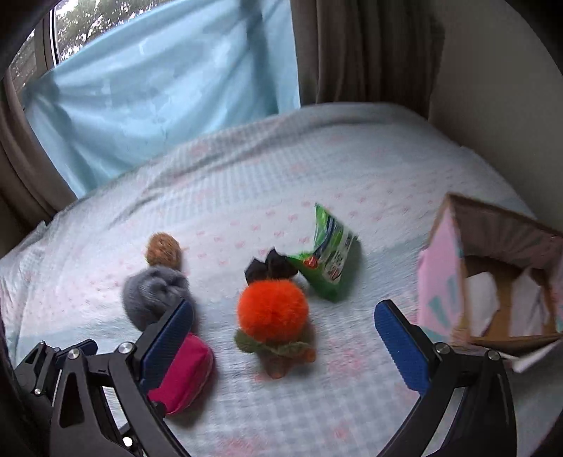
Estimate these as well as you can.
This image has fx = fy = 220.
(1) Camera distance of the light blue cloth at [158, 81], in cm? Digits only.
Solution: 54.9
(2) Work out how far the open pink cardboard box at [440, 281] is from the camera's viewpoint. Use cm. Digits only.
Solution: 17.5
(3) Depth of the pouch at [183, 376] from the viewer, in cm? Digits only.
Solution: 16.9
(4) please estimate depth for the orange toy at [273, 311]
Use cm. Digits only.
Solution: 19.1
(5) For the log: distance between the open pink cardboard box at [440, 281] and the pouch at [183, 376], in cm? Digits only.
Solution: 27.7
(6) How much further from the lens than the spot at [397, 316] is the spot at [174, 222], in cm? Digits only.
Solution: 28.5
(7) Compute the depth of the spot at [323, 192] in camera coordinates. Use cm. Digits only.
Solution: 36.4
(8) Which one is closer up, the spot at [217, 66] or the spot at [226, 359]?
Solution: spot at [226, 359]
